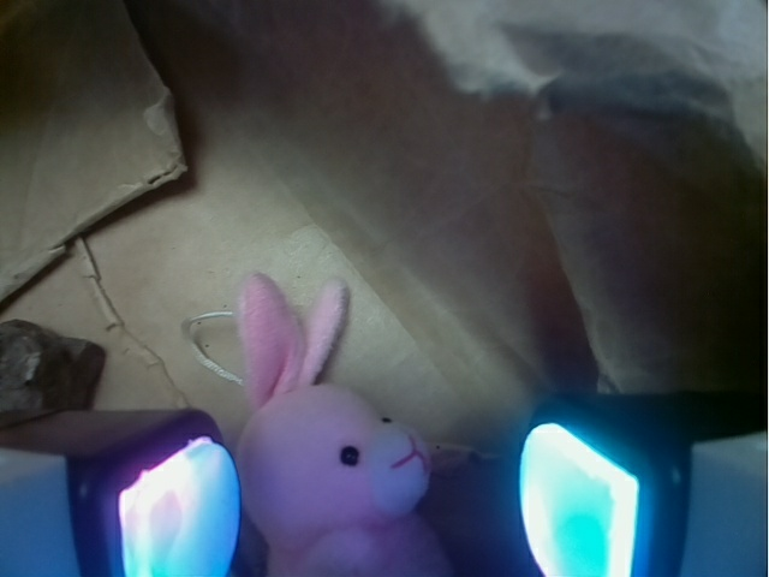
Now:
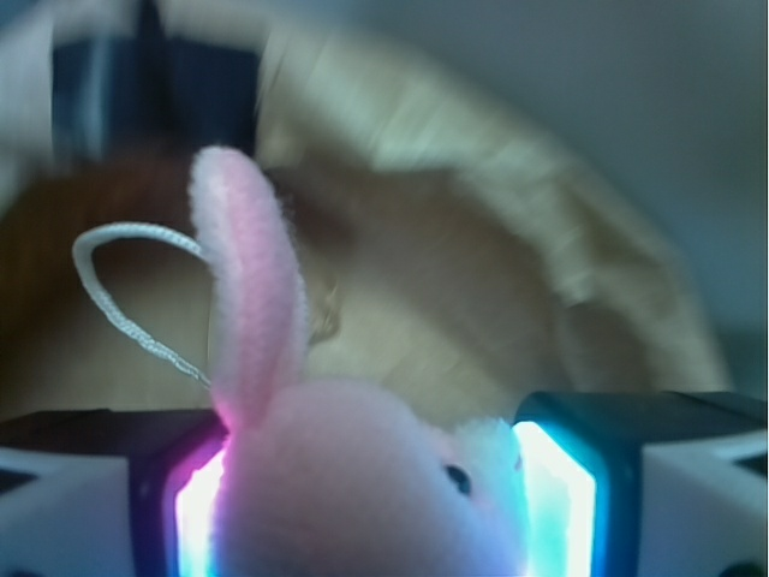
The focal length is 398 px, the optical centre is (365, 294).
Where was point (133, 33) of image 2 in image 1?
out of view
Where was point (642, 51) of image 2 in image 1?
out of view
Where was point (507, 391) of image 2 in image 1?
[445, 302]
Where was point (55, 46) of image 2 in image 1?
out of view
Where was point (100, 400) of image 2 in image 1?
out of view
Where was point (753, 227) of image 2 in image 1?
out of view
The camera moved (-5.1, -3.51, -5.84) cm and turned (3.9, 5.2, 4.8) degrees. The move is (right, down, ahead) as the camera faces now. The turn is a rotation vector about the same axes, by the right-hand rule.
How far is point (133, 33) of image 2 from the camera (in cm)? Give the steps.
Match in image 1: out of view, so can't triangulate
Depth ≈ 7.0 cm
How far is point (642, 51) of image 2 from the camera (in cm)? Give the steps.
Match in image 1: out of view, so can't triangulate
Depth ≈ 20.3 cm
